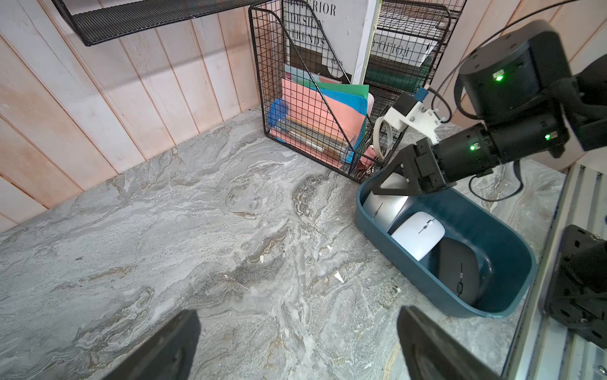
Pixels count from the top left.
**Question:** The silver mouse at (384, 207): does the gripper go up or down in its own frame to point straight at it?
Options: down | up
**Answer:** down

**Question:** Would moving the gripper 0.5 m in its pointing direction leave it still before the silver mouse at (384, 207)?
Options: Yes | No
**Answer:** No

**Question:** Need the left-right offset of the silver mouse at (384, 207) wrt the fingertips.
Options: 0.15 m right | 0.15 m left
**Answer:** 0.15 m right

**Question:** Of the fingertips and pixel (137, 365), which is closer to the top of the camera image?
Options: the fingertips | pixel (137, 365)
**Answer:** the fingertips

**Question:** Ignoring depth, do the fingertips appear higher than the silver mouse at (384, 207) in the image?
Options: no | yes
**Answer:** no

